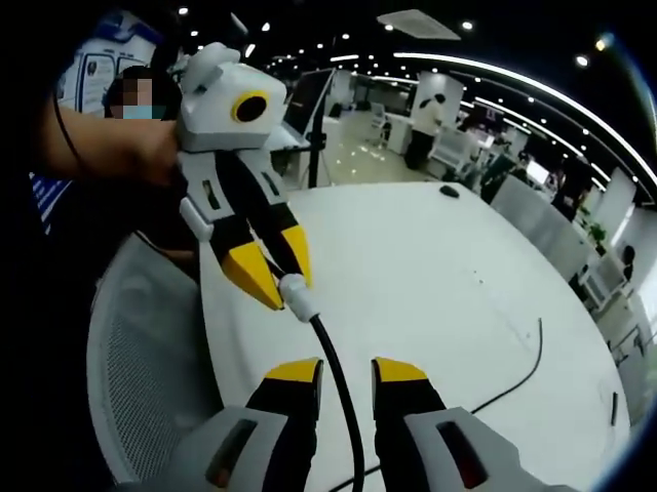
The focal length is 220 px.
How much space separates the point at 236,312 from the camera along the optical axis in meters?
0.328

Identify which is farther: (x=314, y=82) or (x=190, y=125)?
(x=314, y=82)

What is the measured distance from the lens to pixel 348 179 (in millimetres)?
2704

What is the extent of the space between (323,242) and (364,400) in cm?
33.8

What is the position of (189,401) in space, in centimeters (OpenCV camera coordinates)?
(-20.0, 19.7, 19.0)

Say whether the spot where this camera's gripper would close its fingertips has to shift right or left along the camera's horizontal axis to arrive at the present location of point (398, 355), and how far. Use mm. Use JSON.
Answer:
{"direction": "right", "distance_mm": 94}

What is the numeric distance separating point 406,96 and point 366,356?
633.8 cm

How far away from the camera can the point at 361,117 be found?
15.223 feet

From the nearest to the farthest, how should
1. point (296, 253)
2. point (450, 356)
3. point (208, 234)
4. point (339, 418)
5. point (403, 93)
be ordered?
point (208, 234), point (296, 253), point (339, 418), point (450, 356), point (403, 93)

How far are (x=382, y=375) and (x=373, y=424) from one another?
23.3 centimetres

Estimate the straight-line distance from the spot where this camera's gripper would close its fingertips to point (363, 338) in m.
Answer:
0.224

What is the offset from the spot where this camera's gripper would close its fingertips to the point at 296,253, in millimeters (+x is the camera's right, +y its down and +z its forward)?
(-33, -63, 24)

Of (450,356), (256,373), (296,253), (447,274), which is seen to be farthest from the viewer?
(447,274)

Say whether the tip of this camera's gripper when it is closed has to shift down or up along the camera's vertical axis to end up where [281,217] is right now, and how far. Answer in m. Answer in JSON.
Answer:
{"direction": "up", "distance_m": 0.089}

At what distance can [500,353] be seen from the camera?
0.326 metres

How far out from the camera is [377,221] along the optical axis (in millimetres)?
588

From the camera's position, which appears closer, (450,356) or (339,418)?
(339,418)

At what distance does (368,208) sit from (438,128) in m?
3.091

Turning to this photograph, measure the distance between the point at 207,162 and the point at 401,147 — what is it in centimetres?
438.4

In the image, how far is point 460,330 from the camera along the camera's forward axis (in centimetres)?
36.3

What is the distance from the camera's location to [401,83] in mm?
4426

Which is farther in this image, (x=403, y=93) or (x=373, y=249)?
(x=403, y=93)

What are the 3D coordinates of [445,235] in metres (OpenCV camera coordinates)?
(0.324, -0.060, 0.603)

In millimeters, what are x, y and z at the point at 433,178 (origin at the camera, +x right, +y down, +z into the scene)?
(1571, -1257, 3186)

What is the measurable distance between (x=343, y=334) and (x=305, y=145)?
51.0cm

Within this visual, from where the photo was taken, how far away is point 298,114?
0.594 meters

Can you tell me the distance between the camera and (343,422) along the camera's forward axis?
228mm
